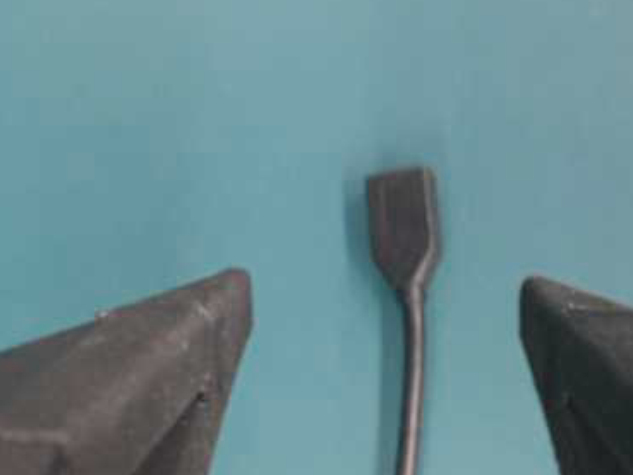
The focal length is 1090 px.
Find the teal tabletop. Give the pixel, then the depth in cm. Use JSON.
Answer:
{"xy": [79, 30], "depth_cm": 30.9}

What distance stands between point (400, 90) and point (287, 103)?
3.1 centimetres

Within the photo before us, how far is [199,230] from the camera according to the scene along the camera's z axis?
293mm

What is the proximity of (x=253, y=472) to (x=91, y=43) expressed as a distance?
4.99 inches

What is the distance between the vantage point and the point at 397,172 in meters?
0.283

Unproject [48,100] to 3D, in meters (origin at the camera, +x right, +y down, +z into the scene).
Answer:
(-0.075, -0.038, 0.306)

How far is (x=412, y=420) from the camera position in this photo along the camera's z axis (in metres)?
0.272

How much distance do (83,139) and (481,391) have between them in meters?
0.128

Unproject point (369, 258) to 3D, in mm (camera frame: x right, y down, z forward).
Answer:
(14, 5, 285)

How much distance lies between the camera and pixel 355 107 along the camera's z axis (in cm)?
29.4

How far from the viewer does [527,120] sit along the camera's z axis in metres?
0.286

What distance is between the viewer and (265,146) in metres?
0.295

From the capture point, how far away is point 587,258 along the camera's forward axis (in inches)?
10.90

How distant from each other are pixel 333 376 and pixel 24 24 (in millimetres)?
133

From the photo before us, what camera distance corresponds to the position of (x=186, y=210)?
0.966 feet
